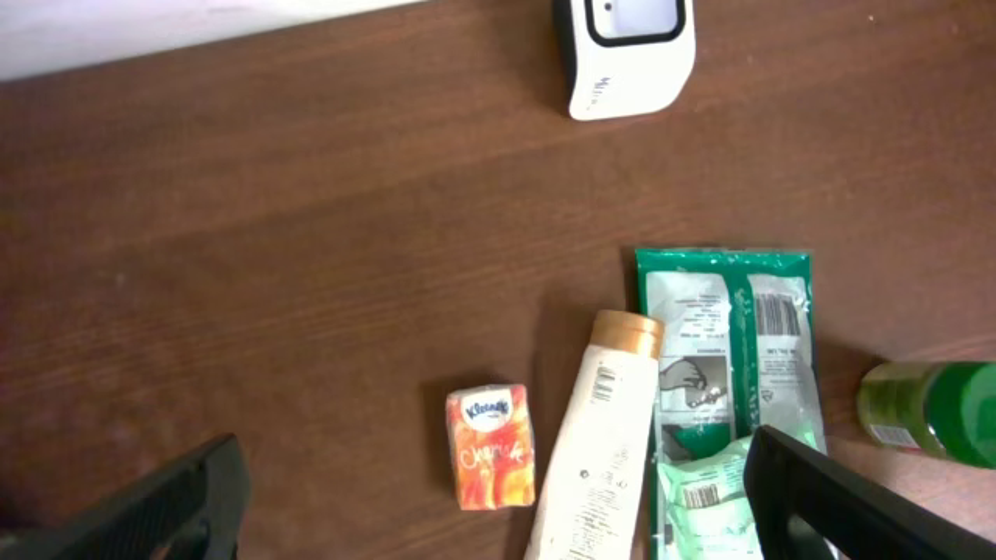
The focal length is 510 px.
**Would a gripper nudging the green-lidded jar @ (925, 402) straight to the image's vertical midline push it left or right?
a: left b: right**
a

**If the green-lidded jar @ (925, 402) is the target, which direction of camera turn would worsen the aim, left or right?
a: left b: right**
a

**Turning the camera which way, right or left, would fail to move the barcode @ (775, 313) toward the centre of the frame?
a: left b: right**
a

